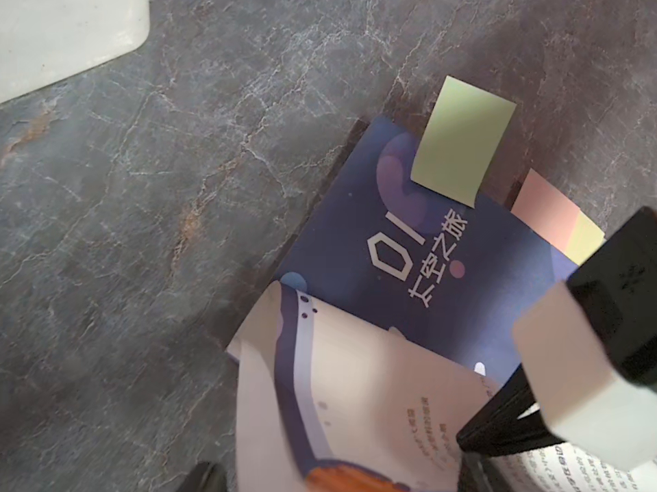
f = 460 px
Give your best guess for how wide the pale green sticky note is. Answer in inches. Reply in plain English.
The pale green sticky note measures 2.3 inches across.
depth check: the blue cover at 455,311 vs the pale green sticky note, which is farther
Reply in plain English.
Between the pale green sticky note and the blue cover at 455,311, the one that lies farther from the camera is the pale green sticky note.
